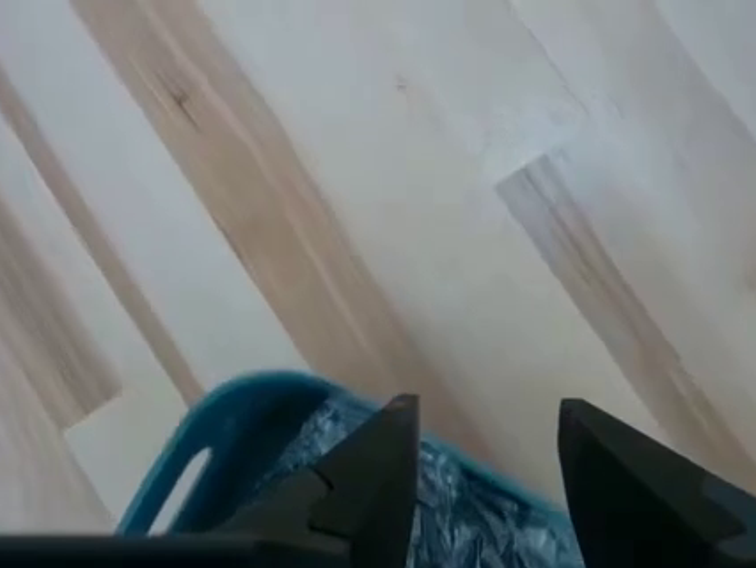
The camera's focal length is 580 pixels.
gripper advance to level with the teal bin located at (231, 444): 55 mm
the teal bin located at (231, 444) offset above or below gripper aim (wrist camera): 40 mm down
the teal bin located at (231, 444) left-right relation to gripper: left
